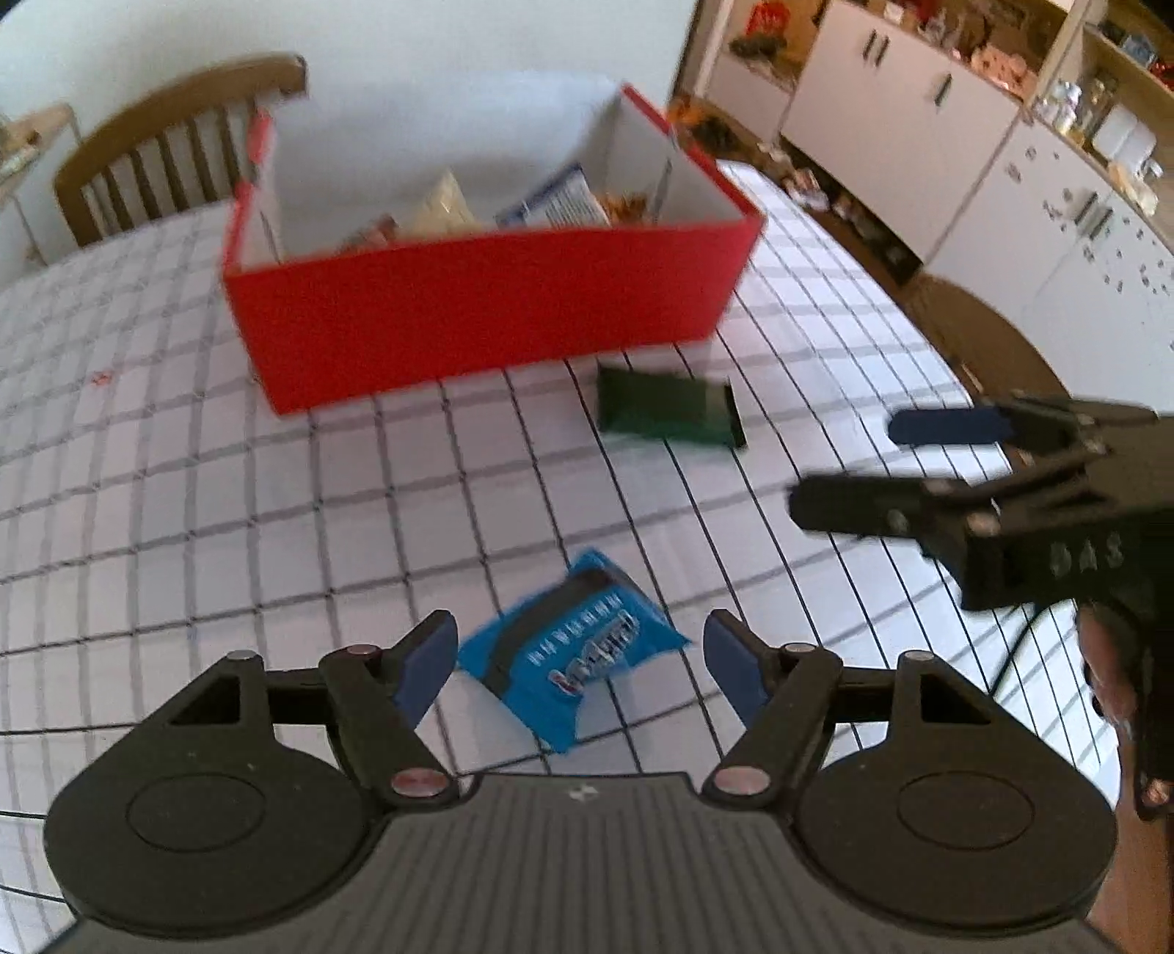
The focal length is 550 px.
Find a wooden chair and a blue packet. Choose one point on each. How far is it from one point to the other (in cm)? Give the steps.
Wooden chair: pixel (184, 140), depth ≈ 57.2 cm
Blue packet: pixel (569, 657), depth ≈ 20.3 cm
Gap across the image ≈ 89.3 cm
Depth gap = 57.2 - 20.3 = 36.9 cm
Straight-line distance = √(gap across the image² + depth gap²) = √(89.3² + 36.9²) = 96.6 cm
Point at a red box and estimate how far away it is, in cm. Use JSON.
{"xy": [485, 316], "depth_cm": 26.6}
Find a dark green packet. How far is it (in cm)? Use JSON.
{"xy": [665, 408], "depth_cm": 31.1}
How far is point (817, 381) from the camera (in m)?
0.364
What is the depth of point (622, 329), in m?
0.316
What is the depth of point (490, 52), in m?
0.826
